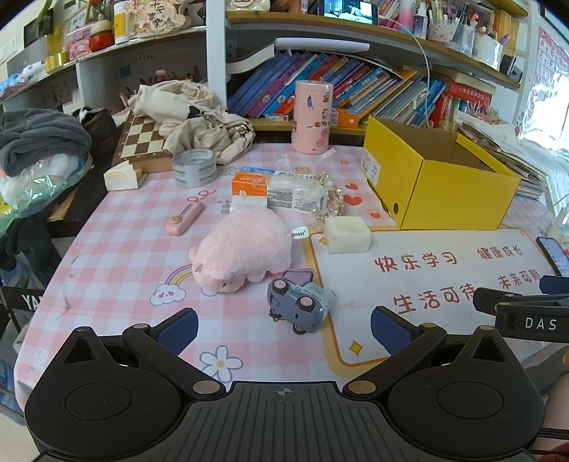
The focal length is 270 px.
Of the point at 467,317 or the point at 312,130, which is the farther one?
the point at 312,130

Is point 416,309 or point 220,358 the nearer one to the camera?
point 220,358

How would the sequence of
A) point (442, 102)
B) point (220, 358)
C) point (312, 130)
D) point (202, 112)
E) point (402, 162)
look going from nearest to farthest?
point (220, 358), point (402, 162), point (202, 112), point (312, 130), point (442, 102)

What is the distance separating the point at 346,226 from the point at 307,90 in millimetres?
333

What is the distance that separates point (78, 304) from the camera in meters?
0.25

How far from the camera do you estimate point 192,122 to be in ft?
1.54

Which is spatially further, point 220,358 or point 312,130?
point 312,130

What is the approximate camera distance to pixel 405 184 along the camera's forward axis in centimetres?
35.1

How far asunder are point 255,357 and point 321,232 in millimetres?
198

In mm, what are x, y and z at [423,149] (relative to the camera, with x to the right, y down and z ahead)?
(302, -211, 503)

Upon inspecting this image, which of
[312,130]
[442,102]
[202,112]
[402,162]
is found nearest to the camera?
[402,162]

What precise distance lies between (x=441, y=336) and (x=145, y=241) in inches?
14.31

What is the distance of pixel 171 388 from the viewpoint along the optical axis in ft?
0.18

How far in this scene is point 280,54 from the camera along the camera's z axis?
54.5 cm

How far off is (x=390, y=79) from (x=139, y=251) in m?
0.73

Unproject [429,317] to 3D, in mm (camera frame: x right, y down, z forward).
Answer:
(163, 82, 263)

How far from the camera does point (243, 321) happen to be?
0.26 meters

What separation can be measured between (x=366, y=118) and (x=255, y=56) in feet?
1.15

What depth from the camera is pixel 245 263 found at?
0.823 ft

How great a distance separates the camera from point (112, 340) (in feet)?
0.26

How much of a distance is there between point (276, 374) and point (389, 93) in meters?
0.73

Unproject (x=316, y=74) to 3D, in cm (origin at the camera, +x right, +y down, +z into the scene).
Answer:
(7.9, -44.5, 58.6)

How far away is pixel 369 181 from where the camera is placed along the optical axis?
0.49 m
